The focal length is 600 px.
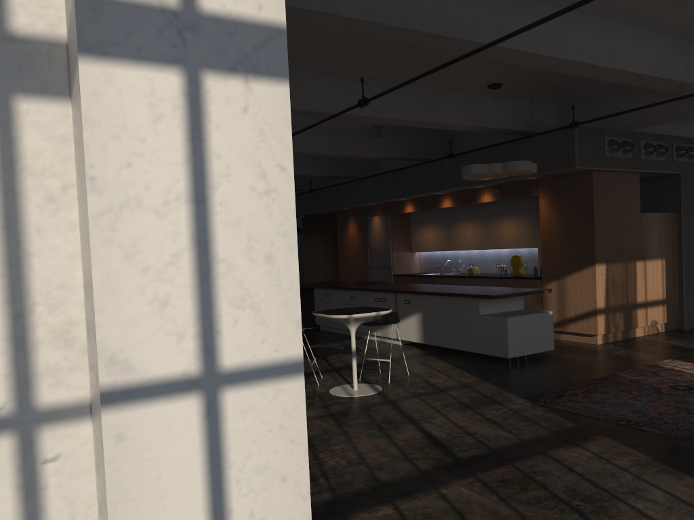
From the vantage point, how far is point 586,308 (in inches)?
372

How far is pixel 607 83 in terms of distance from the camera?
899cm

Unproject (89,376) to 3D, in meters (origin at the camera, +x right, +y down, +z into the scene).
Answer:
(-0.55, 0.20, 1.18)

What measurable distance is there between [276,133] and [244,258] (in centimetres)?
27

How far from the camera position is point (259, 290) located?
48.6 inches

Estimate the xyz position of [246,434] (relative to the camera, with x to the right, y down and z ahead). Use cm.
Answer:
(-26, 33, 122)

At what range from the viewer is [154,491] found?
3.69 feet

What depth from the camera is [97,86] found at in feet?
3.50

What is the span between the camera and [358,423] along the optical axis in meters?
5.72

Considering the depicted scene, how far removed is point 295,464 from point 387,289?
8942 mm

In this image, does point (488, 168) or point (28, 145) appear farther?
point (488, 168)

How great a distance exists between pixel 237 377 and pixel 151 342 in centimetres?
19

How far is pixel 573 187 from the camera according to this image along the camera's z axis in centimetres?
952

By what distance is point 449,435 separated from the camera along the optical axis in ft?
17.1

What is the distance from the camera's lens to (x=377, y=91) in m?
8.24

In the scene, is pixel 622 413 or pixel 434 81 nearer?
pixel 622 413

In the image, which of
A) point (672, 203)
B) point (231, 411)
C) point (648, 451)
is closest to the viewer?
point (231, 411)

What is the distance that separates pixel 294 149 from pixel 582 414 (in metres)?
7.08

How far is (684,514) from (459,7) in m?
4.28

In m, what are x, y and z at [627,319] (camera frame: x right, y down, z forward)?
(4.13, 0.76, 9.70)

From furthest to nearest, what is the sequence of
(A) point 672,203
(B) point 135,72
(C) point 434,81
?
(A) point 672,203 > (C) point 434,81 > (B) point 135,72

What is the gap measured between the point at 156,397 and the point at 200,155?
469 millimetres

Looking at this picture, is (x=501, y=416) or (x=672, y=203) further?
(x=672, y=203)
